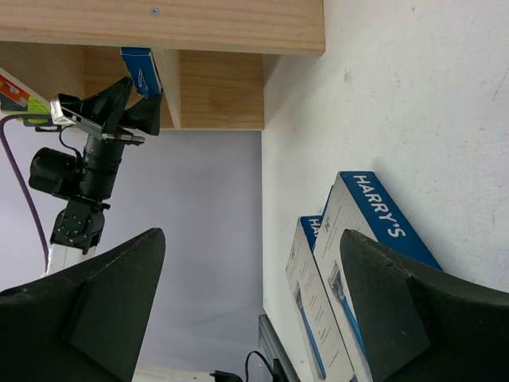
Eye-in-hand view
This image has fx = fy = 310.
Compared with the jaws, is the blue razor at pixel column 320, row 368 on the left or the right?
Right.
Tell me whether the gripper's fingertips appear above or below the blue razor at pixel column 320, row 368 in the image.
Above.
